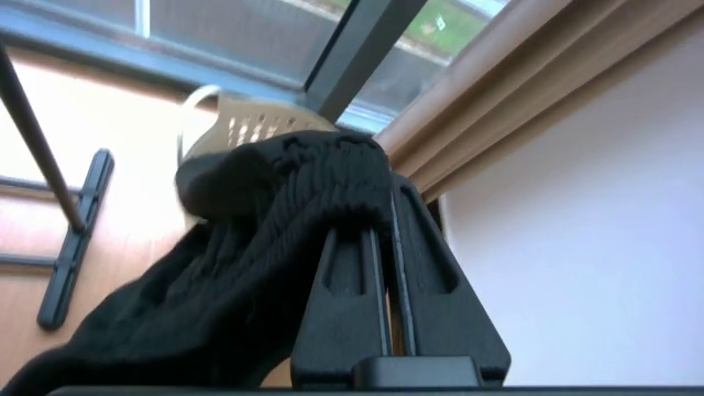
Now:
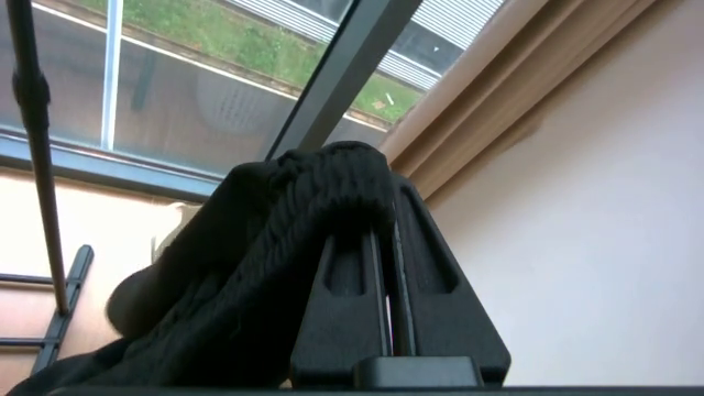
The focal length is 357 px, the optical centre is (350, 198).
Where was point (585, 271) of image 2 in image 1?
[665, 290]
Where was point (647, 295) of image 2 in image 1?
out of view
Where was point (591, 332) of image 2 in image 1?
[656, 361]
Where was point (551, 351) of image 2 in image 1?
[599, 367]
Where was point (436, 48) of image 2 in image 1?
out of view
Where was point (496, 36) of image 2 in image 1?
out of view
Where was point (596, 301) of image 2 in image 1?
[672, 329]
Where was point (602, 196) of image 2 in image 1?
out of view
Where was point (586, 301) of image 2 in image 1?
[658, 325]
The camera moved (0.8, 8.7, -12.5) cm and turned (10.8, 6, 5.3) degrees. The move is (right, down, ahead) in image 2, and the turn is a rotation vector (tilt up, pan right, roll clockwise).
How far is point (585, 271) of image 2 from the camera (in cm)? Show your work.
Same point in image 1: (665, 290)
Lens distortion: small
With the camera's turn undone = (665, 290) rotated by (-10.8, -6, -5.3) degrees = (629, 327)
Disparity in y = 327 - 271 = 56 px
Pixels from centre = 327 - 198 = 129 px
Depth = (focal length * move down - pixels from centre * move ahead) / disparity = (357 * 8.7 - 129 * (-12.5)) / 56 = (3105.9 - (-1612.5)) / 56 = 4718.4 / 56 = 84.3 cm
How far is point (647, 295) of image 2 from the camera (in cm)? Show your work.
Same point in image 1: out of view, so can't triangulate
Depth by eye: about 73.2 cm
